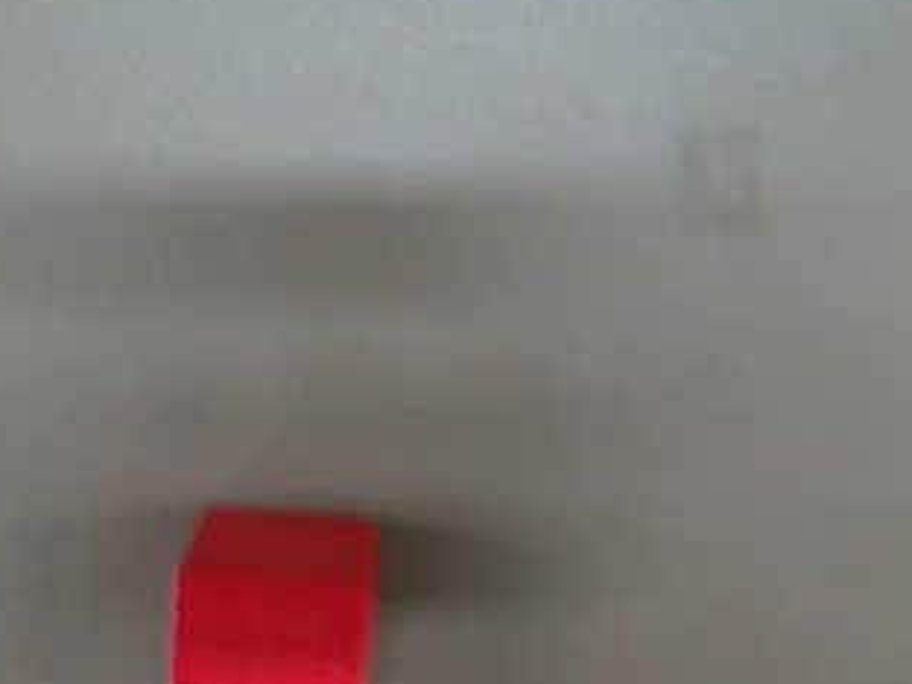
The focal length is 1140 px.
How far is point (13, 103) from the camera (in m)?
0.294
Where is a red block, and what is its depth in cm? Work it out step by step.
Pixel: (273, 589)
Edges: (173, 624), (366, 638)
Size in pixels = √((366 − 173)² + (638 − 624)²) = 194 px
True size ≈ 4.7 cm
Depth = focal length × true size ÷ size in pixels = 1140 × 4.7 ÷ 194 = 27.6 cm
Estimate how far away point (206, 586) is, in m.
0.278
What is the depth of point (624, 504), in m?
0.325
